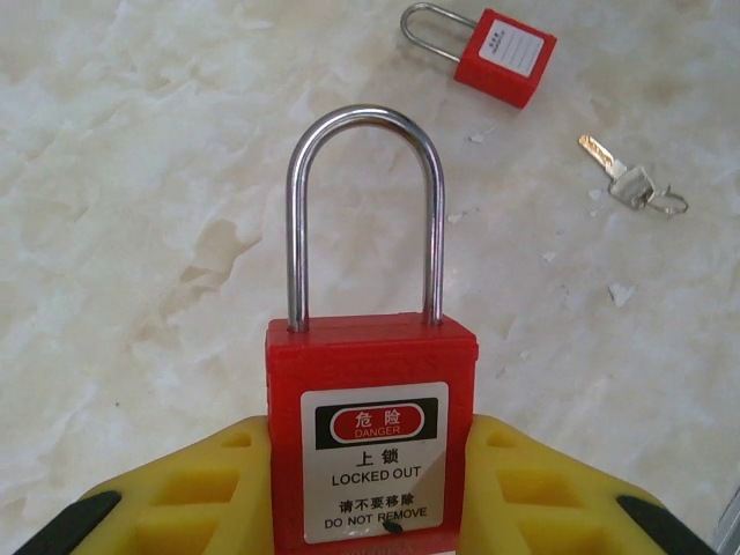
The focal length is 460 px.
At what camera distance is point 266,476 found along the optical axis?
0.071 metres

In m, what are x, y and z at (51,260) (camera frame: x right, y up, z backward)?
(-0.162, 0.011, -0.234)

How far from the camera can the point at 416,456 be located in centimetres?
8.3

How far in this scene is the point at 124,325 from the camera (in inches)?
8.98

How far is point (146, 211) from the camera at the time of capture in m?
0.242

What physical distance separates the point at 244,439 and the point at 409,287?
0.166 meters

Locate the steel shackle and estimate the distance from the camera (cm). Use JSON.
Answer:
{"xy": [367, 197], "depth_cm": 24.9}

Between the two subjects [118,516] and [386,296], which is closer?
[118,516]

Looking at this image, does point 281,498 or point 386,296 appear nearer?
point 281,498

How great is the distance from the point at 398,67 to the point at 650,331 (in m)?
0.203

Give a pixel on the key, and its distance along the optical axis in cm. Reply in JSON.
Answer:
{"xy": [630, 183], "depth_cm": 25.7}

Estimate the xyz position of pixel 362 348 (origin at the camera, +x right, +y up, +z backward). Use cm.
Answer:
(0.0, -1.2, -7.9)

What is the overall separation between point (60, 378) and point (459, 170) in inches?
9.17

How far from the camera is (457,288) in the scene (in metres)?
0.239

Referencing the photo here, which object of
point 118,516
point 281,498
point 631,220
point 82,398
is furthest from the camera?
point 631,220

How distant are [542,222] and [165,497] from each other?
233mm

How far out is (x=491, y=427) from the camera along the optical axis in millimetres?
83

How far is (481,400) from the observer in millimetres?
227

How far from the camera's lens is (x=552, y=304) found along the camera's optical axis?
0.239m
